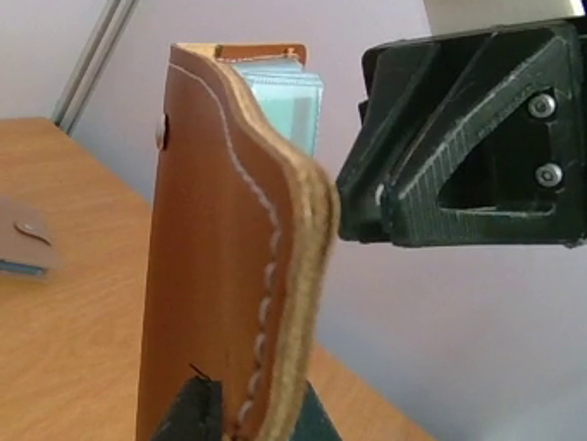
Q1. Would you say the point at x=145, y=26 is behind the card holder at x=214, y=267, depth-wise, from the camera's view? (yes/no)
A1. yes

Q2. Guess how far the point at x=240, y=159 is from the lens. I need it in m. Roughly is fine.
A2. 0.08 meters

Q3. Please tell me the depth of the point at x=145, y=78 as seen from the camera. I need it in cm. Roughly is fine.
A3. 93 centimeters

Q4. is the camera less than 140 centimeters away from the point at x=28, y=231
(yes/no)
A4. yes

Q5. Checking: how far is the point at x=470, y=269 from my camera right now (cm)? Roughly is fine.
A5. 83 centimeters

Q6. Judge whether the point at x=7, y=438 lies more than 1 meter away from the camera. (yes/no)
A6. no

